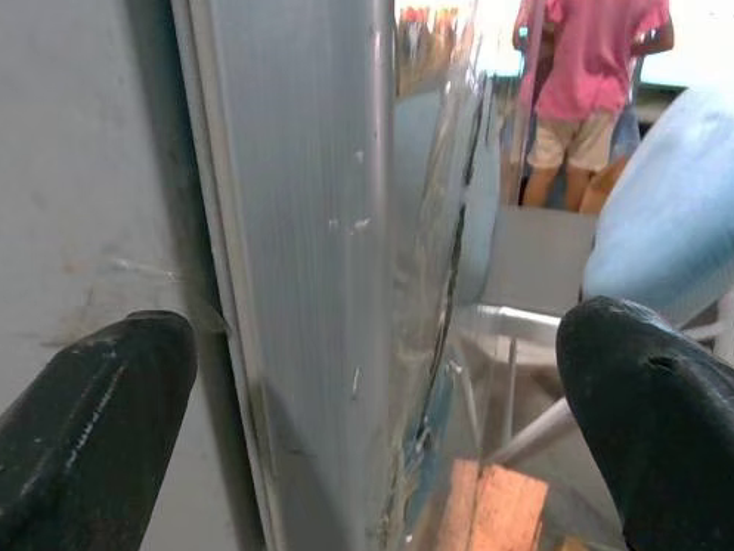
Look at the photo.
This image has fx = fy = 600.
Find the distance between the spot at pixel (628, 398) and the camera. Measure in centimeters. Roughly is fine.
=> Roughly 8 cm
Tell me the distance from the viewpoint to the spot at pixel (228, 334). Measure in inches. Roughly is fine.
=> Roughly 5 in
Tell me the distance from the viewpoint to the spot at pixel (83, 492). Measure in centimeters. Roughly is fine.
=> Roughly 6 cm
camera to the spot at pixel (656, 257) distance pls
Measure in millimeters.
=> Roughly 716 mm
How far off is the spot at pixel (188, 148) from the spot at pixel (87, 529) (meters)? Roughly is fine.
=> Roughly 0.07 m
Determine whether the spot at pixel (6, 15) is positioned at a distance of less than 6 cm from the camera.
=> No
